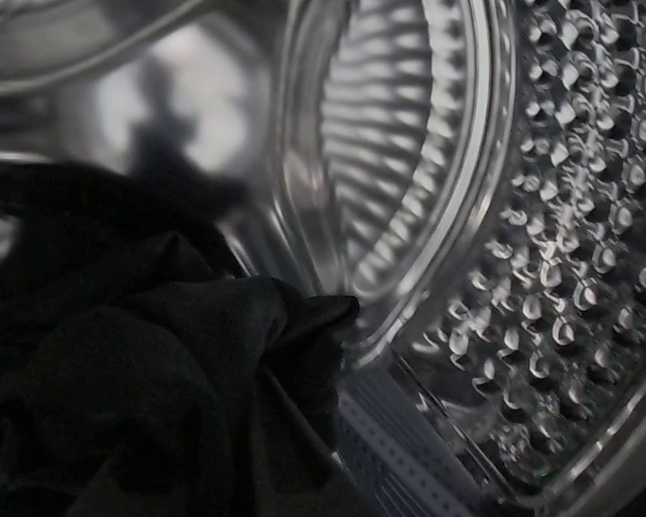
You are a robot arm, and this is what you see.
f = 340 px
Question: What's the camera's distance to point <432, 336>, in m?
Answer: Close to 0.306 meters.

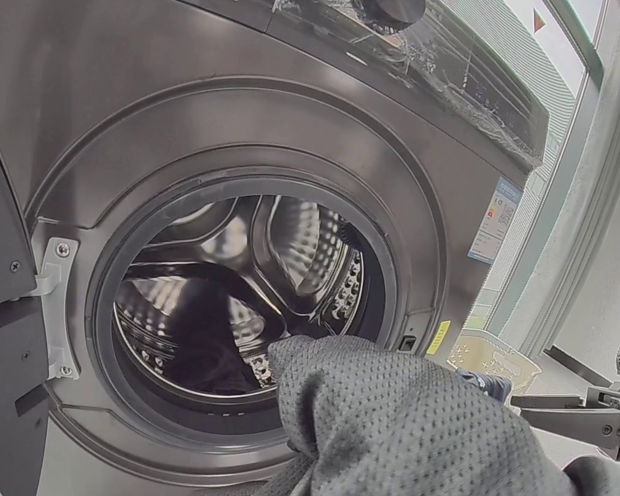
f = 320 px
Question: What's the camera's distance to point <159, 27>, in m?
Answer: Close to 0.191 meters.

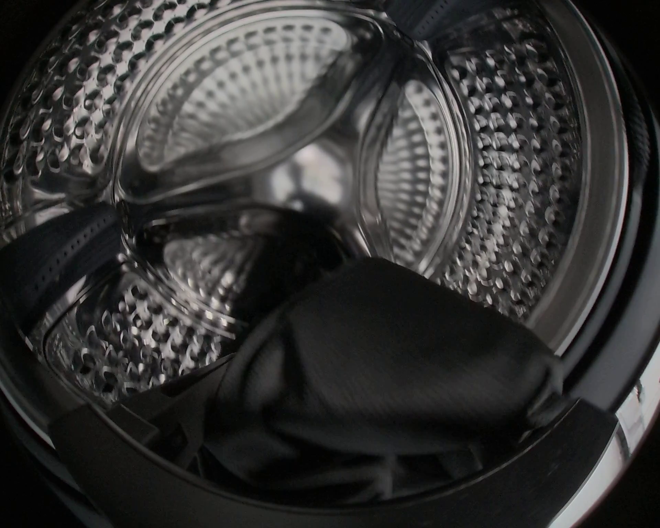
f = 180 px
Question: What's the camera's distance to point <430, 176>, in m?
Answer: Close to 0.237 meters.

